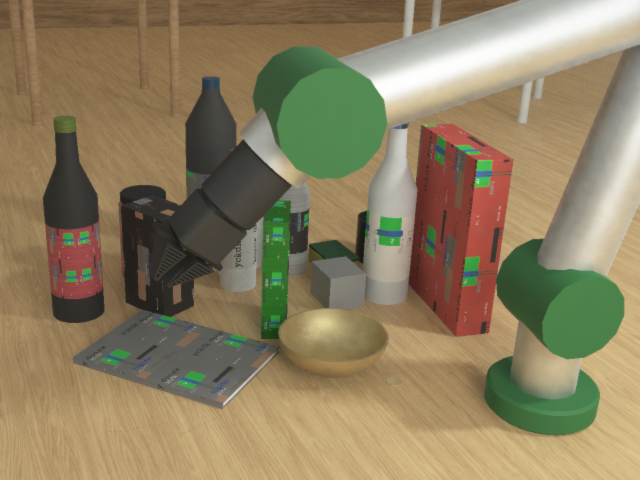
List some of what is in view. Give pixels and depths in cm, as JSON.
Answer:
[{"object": "bottle", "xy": [72, 232], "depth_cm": 116.8}, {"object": "bowl", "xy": [333, 341], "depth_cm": 118.8}]

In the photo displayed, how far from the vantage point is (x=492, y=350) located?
3.949 feet

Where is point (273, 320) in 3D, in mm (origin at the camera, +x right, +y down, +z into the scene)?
(-67, 117, 1192)

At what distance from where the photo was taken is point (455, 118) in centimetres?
250.3

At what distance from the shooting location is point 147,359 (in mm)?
1119

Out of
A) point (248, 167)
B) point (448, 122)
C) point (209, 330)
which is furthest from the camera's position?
point (448, 122)

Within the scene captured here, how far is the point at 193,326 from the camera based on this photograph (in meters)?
1.210

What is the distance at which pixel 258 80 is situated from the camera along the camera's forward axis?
0.858 m

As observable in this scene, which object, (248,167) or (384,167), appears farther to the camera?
(384,167)

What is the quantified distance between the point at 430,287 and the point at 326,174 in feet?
1.828

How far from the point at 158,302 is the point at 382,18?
136.47 inches

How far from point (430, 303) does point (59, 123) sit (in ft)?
2.045

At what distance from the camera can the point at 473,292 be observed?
47.76 inches

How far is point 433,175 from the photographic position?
127.1cm

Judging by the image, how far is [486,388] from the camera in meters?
1.070

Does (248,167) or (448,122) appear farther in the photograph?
(448,122)

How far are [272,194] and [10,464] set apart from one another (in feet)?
1.410

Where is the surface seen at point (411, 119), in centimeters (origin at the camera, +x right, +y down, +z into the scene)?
(9.3, -12.3, 83.8)
